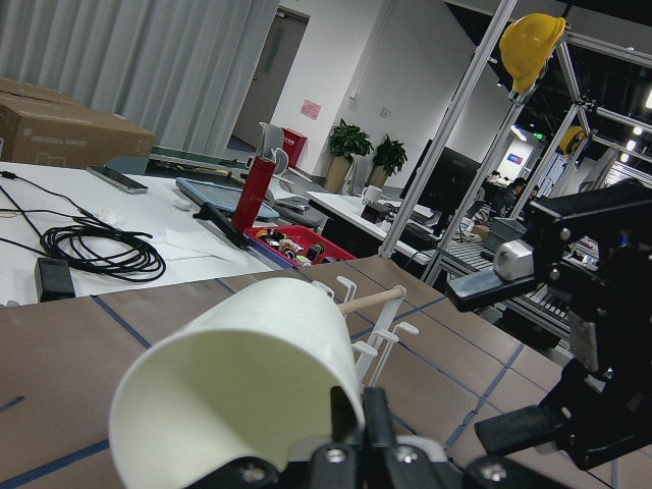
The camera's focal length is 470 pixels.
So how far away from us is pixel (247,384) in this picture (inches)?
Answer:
8.2 inches
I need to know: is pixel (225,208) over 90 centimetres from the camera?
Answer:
yes
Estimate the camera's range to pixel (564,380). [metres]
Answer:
0.252 metres
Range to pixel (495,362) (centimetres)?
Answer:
106.1 centimetres
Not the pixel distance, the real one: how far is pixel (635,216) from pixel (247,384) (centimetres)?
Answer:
18.6 centimetres
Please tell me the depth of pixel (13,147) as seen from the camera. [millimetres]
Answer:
2484 millimetres
